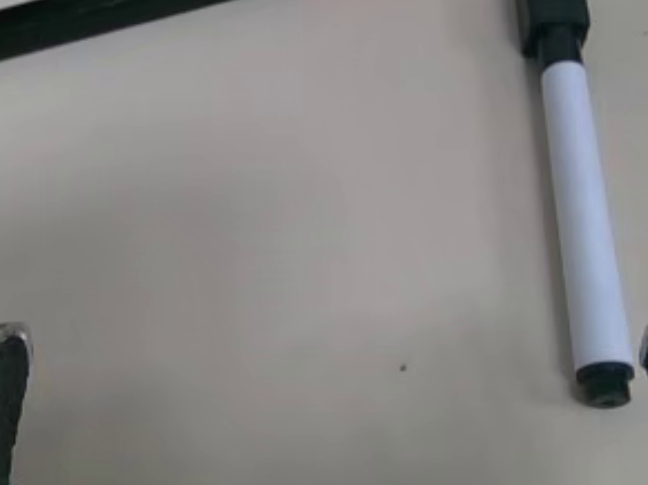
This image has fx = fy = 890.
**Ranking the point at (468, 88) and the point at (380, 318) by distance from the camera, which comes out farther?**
The point at (468, 88)

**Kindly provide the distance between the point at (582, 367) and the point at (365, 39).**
8.9 cm

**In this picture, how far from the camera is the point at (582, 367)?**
14.6 cm

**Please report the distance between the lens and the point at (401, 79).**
19.0 cm

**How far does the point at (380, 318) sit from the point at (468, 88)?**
5.7 cm

